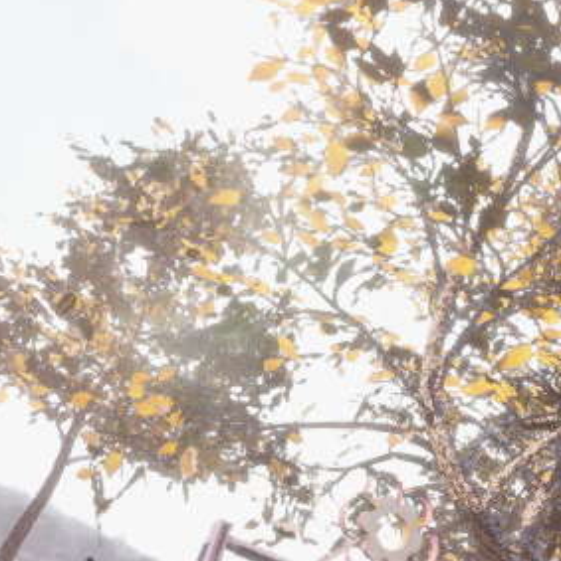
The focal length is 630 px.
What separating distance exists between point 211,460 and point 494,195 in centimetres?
1540

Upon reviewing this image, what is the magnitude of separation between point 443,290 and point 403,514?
16.1 metres

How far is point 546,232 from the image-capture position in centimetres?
2090

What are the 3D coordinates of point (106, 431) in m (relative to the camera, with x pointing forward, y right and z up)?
(44.08, -12.00, -10.65)

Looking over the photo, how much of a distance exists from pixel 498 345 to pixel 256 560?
62.8 feet

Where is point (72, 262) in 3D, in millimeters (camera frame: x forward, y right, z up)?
(32243, -10253, 739)

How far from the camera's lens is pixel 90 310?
3680cm

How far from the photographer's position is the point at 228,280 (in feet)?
68.7

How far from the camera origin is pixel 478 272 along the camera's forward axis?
98.2 ft

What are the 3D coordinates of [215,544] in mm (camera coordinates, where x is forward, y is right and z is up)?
(5819, -599, -2490)

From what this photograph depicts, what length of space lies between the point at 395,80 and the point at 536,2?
3900mm

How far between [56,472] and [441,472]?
2802 centimetres

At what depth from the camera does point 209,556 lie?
5760 mm

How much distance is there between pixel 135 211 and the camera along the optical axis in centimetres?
4123

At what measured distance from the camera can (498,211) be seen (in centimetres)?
1803

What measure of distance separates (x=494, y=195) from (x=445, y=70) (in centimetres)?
367

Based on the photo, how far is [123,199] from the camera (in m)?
44.1

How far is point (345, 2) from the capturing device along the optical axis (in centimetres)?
2228
